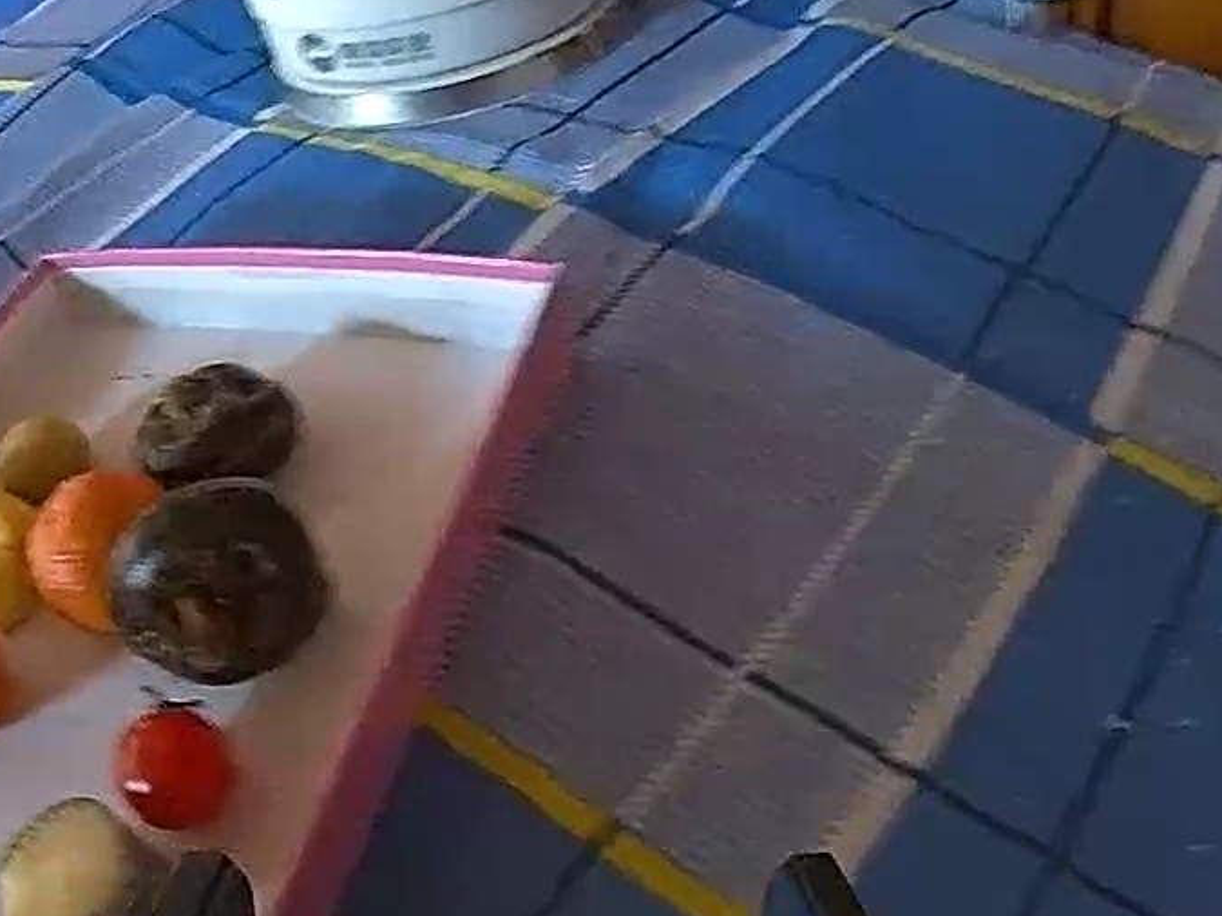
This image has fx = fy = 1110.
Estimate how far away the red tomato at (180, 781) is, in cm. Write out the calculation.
True size ~ 2.6 cm
Opposite edges: (145, 711), (201, 823)
Size in the image = sqrt((201 - 145)**2 + (823 - 711)**2) = 125 px
Depth = focal length * true size / size in the image = 1110 * 2.6 / 125 = 23.1 cm
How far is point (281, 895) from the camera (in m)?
0.189
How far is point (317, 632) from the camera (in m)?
0.256
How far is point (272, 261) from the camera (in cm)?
30.8
